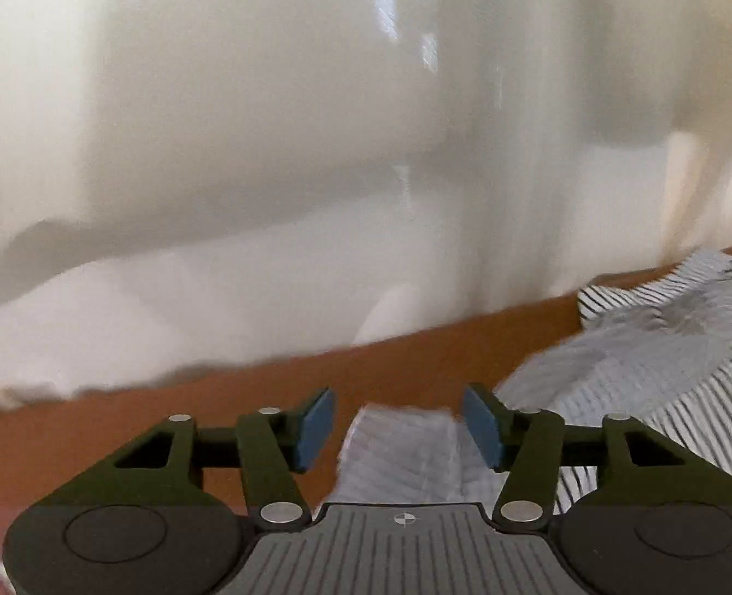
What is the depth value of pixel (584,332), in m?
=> 0.252 metres
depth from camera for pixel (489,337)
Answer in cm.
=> 27.1 centimetres
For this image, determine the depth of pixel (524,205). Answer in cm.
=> 22.8 centimetres
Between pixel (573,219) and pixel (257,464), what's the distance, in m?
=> 0.242 metres
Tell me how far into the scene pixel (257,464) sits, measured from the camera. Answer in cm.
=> 7.6 centimetres
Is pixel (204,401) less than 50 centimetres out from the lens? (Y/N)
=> Y
